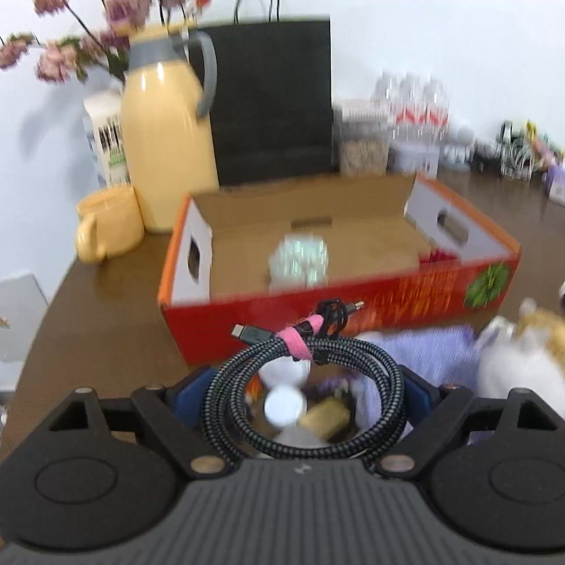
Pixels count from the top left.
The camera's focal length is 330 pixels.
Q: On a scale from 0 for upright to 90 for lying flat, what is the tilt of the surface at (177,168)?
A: ~2°.
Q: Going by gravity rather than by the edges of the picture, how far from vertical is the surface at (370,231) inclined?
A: ~88°.
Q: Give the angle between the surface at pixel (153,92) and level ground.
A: ~73°.
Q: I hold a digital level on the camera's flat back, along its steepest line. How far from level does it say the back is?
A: ~53°.
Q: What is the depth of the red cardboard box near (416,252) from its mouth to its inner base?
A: ~71 millimeters.
